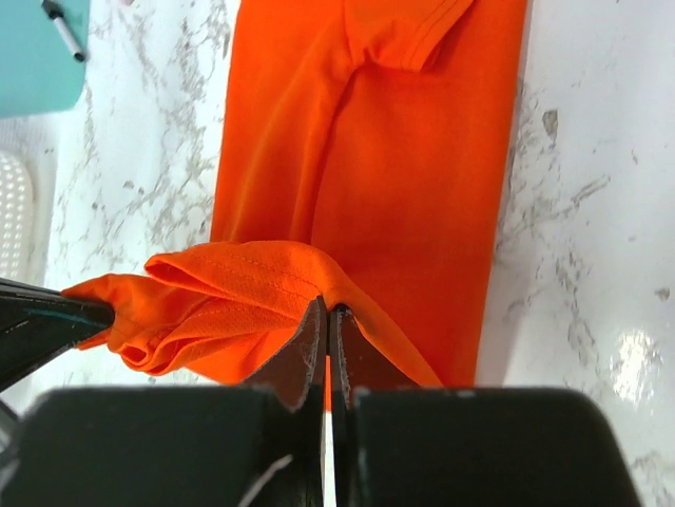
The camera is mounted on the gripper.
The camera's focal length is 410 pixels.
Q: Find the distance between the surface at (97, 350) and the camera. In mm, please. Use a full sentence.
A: The range from the camera to the surface at (97, 350) is 419 mm.
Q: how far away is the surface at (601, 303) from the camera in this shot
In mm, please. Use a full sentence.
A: From the viewpoint of this photo, the surface at (601, 303) is 196 mm away.
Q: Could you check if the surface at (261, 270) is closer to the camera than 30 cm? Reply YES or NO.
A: YES
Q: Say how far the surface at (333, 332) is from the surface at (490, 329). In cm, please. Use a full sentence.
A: Taking depth into account, the surface at (333, 332) and the surface at (490, 329) are 14.0 cm apart.
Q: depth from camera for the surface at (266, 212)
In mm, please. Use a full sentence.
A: The distance from the camera to the surface at (266, 212) is 271 mm.
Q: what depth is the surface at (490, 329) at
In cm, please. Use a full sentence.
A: In this image, the depth of the surface at (490, 329) is roughly 22.3 cm.
